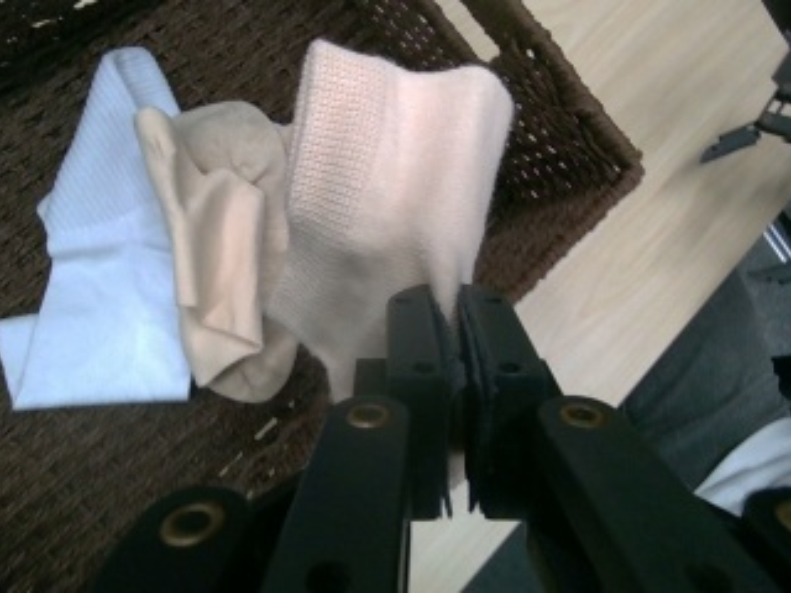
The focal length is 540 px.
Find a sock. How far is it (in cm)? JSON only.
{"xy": [90, 352], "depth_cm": 27.8}
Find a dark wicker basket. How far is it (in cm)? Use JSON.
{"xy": [8, 492], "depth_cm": 27.2}
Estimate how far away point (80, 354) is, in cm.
27.6
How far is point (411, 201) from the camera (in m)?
0.12
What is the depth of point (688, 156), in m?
0.43
